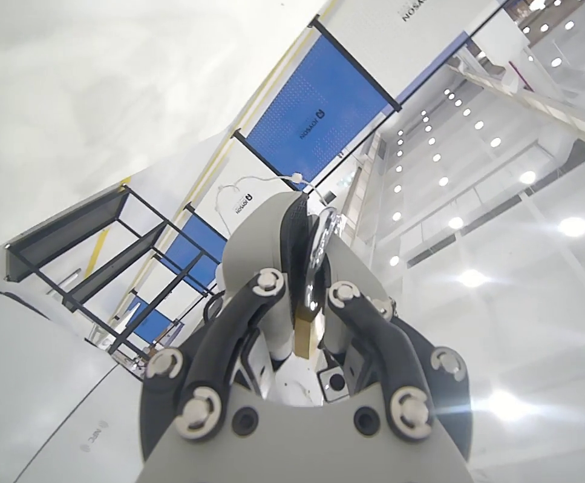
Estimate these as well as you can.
Work out how far pixel (436,150) is from the camera's viewpoint. No need to be exact.

approx. 1150 centimeters

which of pixel (556,378) and pixel (440,230) does the camera see from farther away

pixel (440,230)

What depth does the camera see pixel (314,182) at? No need to be exact.

approx. 354 centimeters

What's the camera depth reading for pixel (528,361)? No need to be exact.

approx. 665 centimeters

